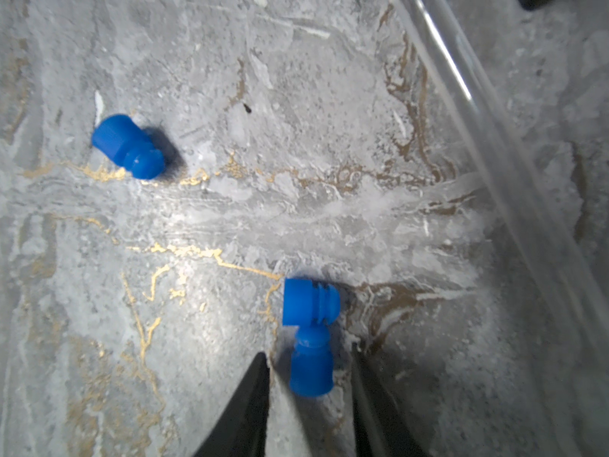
<question>From the camera's perspective, should a hand pushing the bare tube sideways toward the gripper start on its left or right side?</question>
<answer>right</answer>
<question>After the wrist spins the camera 180 degrees about its viewing axis, where does the blue stopper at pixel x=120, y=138 appear, right or left?</question>
<answer>right</answer>
<question>Would the blue stopper have to move rightward in the image to sit directly above or below the bare tube?</question>
<answer>yes</answer>
<question>If a scanner read this picture from top to bottom, which of the blue stopper or the bare tube would get scanned last?</question>
<answer>the bare tube</answer>
